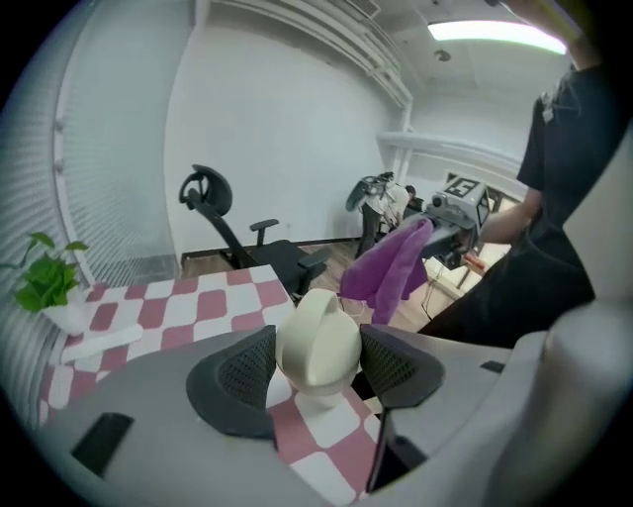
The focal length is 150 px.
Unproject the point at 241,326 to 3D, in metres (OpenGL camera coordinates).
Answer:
(-0.145, -0.143, -0.251)

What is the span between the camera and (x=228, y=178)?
4.135 ft

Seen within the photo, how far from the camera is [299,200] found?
185.4 cm

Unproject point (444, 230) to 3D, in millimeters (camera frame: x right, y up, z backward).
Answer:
(198, 33, -191)

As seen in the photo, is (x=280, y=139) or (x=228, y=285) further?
(x=280, y=139)

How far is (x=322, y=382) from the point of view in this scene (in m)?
0.068

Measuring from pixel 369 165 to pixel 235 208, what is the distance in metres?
2.148

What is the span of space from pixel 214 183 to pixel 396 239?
580 mm

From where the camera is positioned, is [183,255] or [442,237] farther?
[183,255]

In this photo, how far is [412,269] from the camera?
0.648 ft

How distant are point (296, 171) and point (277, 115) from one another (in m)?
0.657

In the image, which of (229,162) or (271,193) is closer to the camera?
(229,162)

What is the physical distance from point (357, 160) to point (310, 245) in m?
1.516

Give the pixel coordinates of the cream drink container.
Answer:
(318, 338)

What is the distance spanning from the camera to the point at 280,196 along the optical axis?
1.682 metres

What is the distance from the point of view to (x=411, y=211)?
2023 millimetres

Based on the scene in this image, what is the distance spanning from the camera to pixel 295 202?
1.837 metres

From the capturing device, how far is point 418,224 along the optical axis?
0.690 ft
